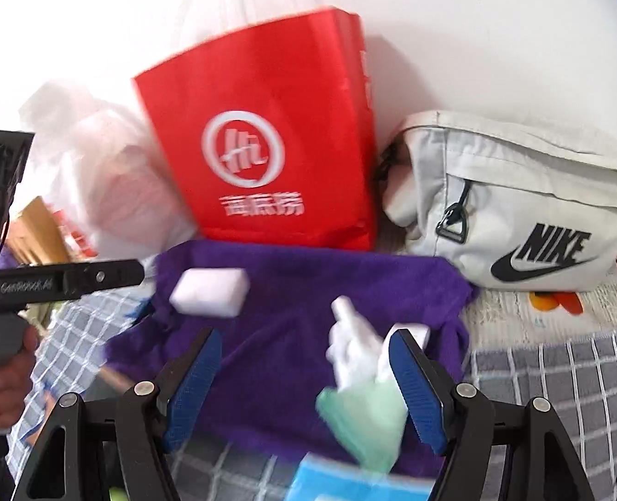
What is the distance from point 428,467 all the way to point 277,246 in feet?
0.896

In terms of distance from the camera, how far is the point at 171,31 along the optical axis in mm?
281

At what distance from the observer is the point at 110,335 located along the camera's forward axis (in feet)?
1.031

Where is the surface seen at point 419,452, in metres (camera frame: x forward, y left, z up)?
(0.146, -0.076, -0.137)

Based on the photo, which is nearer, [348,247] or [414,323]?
[414,323]

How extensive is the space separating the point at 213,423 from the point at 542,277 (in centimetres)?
35.2

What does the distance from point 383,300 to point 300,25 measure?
0.267 m

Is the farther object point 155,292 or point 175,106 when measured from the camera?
point 155,292

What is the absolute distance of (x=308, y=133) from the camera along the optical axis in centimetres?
23.8

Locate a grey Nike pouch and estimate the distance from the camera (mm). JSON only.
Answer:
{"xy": [525, 208], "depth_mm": 205}

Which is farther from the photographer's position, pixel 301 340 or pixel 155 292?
pixel 155 292

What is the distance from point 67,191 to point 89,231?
0.202 feet

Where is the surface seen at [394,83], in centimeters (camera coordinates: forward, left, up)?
(28.9, -10.3, 20.2)

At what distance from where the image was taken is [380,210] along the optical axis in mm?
342

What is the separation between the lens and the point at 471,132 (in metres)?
0.206

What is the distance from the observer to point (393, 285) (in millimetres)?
282

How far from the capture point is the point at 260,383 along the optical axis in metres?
0.240

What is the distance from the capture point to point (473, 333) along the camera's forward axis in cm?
23.9
